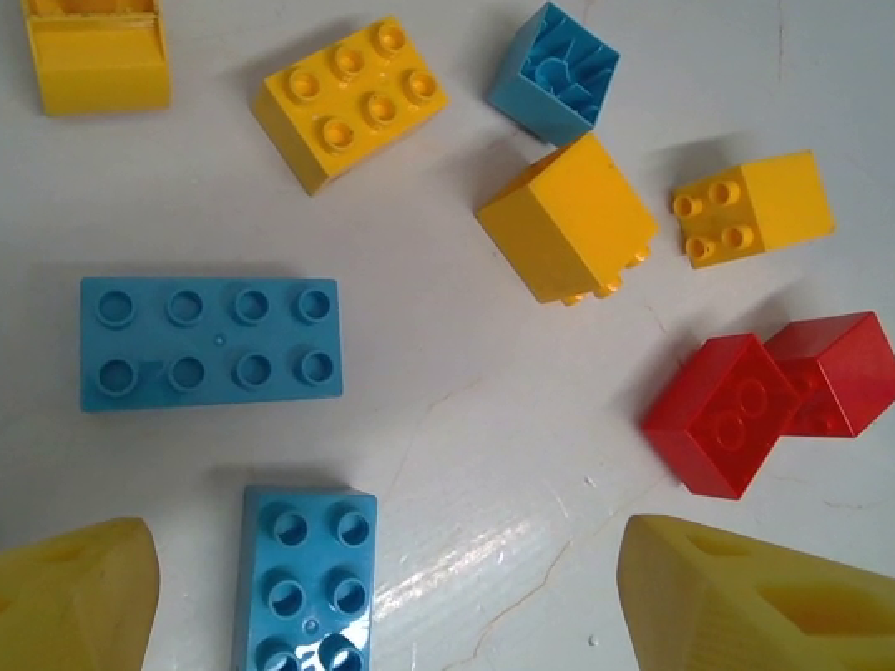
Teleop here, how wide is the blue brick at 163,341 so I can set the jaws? A gripper closing on the blue brick at 163,341 needs an opening of about 3.0 centimetres.
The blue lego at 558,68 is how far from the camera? From where the picture was taken, the blue lego at 558,68 is about 22.1 centimetres away.
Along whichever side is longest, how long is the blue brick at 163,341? Measured end to end, the blue brick at 163,341 is approximately 6.2 centimetres.
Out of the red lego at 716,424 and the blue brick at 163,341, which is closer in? Between the red lego at 716,424 and the blue brick at 163,341, the one more in the foreground is the blue brick.
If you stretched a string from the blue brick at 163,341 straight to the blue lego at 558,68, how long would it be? Measured point to point, the blue brick at 163,341 and the blue lego at 558,68 are 15.8 centimetres apart.
